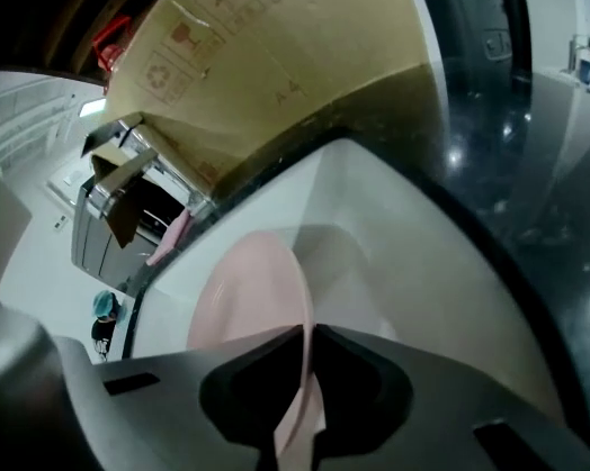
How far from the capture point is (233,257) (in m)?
0.207

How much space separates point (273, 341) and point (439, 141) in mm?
147

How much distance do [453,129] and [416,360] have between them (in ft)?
0.426

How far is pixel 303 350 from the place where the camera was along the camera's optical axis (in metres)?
0.093

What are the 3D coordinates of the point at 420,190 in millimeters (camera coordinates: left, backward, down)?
(-61, -70, -23)

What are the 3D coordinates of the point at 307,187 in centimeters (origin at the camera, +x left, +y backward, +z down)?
(-1.4, -19.5, -5.7)

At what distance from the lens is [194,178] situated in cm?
23.6

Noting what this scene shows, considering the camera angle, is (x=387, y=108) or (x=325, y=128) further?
(x=325, y=128)

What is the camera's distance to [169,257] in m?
0.245

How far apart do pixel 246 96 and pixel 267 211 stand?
6.43 inches

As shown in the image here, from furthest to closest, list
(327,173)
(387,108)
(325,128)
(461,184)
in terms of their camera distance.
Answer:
(327,173) → (325,128) → (387,108) → (461,184)

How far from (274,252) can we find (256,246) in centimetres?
3.1

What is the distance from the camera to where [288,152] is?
0.173m

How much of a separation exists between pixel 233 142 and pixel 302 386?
0.303 meters

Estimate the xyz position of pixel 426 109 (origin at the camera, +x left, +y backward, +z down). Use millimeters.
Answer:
(-98, -92, -100)

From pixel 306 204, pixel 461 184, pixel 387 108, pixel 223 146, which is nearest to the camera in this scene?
pixel 461 184

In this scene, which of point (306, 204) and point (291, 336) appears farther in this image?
point (306, 204)

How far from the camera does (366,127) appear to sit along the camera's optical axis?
0.398 feet

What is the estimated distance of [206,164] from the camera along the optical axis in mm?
262

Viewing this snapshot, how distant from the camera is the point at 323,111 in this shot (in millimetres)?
204

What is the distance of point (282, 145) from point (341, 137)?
3.20 inches

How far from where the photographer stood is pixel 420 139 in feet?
0.262

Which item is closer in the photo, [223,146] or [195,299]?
[223,146]
